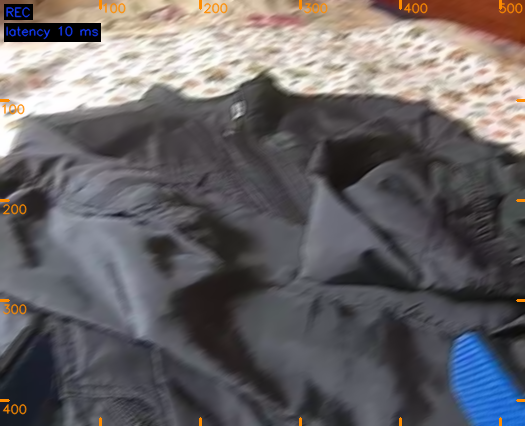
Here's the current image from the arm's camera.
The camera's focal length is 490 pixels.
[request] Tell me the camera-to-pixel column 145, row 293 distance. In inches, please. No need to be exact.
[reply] 10 inches
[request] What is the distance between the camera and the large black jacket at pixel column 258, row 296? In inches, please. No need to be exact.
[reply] 10 inches
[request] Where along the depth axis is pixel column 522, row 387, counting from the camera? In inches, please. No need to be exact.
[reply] 3 inches
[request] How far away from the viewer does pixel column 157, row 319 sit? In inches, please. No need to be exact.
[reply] 9 inches
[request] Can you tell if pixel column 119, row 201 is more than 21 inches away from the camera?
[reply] no
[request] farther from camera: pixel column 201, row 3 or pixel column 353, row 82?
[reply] pixel column 201, row 3
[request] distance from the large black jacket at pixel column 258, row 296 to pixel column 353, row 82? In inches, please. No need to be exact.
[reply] 22 inches
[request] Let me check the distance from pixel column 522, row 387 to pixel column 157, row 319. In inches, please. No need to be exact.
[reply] 7 inches
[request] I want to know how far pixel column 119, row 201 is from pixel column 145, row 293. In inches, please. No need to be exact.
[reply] 4 inches
